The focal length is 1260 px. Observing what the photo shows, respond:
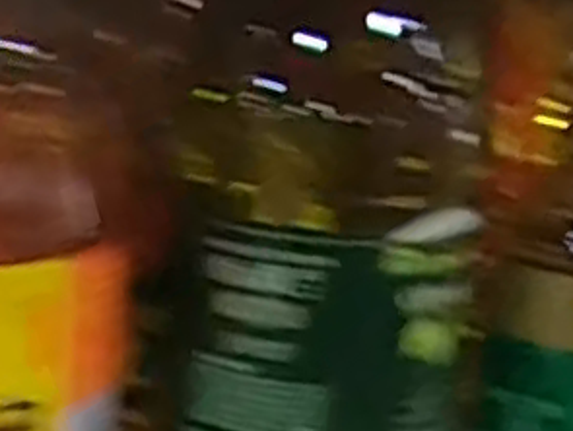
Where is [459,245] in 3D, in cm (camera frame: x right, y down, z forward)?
(5.3, 0.9, 38.6)

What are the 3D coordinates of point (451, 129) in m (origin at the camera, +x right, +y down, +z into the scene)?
(0.051, -0.027, 0.382)

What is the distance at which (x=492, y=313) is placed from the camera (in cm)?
43.6

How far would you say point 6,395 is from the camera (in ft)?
1.09

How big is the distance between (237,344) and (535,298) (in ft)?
0.35

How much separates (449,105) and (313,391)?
97mm

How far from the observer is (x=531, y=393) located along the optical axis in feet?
1.36

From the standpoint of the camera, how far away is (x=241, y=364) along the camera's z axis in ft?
1.24

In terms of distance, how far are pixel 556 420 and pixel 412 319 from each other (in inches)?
3.04

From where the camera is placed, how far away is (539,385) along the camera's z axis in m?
0.41

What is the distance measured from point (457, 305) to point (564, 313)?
0.170 ft

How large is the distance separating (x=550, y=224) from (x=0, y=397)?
0.19m

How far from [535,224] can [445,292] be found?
0.06 meters

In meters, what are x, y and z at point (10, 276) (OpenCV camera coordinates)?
(-0.071, 0.016, 0.330)

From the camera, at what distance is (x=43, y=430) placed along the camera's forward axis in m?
0.34

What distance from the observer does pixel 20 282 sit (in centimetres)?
33.2

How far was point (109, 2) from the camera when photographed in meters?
0.50

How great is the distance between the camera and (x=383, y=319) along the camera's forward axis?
374mm
